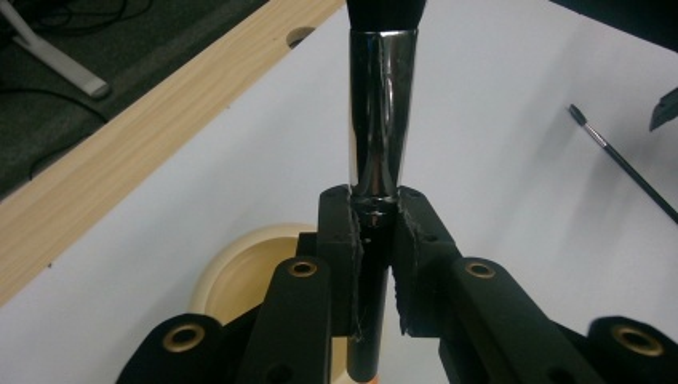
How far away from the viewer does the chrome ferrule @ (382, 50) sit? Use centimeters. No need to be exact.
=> From the lens, the chrome ferrule @ (382, 50) is about 8 centimeters away.
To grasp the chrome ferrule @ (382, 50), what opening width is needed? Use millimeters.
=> A gripper closing on the chrome ferrule @ (382, 50) needs an opening of about 14 millimeters.
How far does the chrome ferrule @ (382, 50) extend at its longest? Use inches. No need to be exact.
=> The actual length of the chrome ferrule @ (382, 50) is close to 2 inches.
